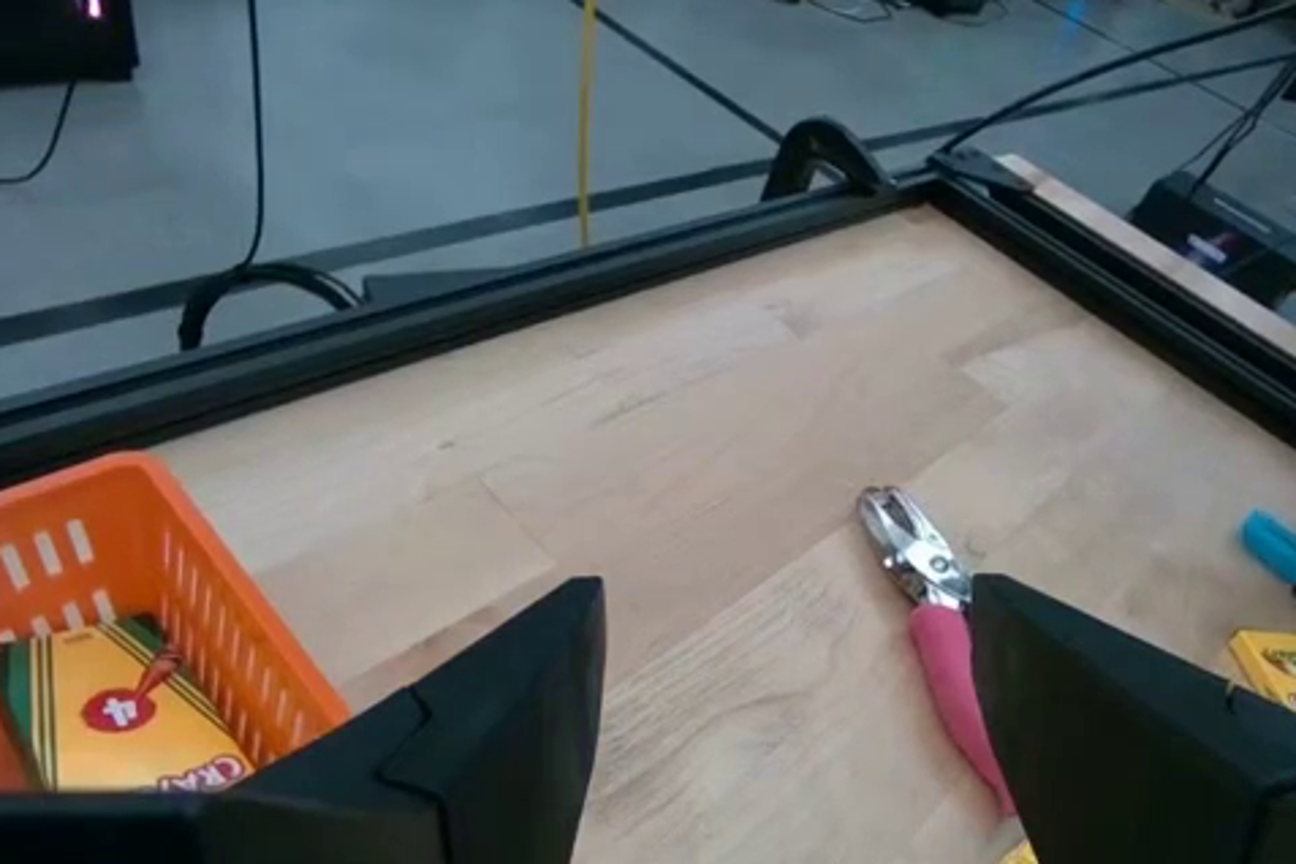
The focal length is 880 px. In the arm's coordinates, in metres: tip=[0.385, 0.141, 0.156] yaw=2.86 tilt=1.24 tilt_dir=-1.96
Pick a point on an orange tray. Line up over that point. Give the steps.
Orange tray: pixel (82, 577)
Spot straight below the gripper: below the image
Gap right in the image: about -0.135 m
Gap up in the image: about 0.078 m
Image right, in the arm's axes = (cos(yaw), sin(yaw)) = (cos(2.86), sin(2.86)) = (-0.961, 0.278)
Image up, in the arm's axes = (-sin(yaw), cos(yaw)) = (-0.278, -0.961)
Move = gap right * image right + gap up * image up = -0.135 * (-0.961, 0.278) + 0.078 * (-0.278, -0.961) = (0.108, -0.112) m
Target = tip + move = (0.385, 0.141) + (0.108, -0.112) = (0.493, 0.029) m
Distance to move = sqrt(0.108^2 + (-0.112)^2) = 0.156 m
Lined up before the move (within 0.02 m)? 0.156 >= 0.02, so no
